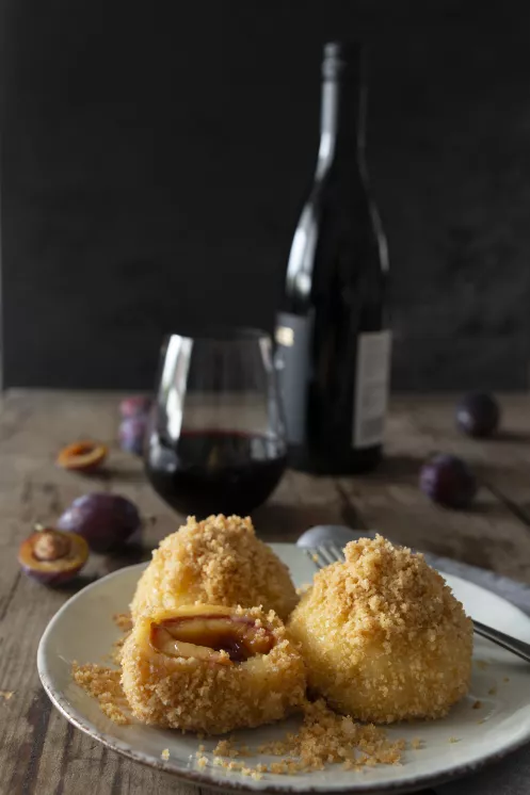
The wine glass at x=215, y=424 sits 0.835 m from the camera.
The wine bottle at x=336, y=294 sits 0.977 m from the camera.
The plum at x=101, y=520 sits 0.786 m from the camera.
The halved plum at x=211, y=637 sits 0.584 m from the camera.
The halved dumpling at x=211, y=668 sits 0.565 m from the camera.
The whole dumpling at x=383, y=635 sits 0.590 m from the camera.
